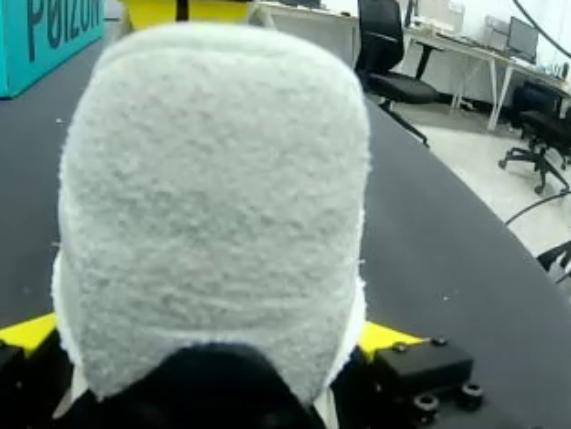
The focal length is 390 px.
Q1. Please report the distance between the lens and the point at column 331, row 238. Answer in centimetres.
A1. approx. 6.4 centimetres

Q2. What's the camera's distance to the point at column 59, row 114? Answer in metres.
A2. approx. 0.286 metres

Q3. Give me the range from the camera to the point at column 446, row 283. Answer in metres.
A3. approx. 0.202 metres

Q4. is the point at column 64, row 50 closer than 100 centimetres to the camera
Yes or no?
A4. yes

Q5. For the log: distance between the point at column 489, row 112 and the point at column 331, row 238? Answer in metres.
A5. approx. 4.700 metres

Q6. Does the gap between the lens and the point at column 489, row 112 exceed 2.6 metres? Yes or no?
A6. yes

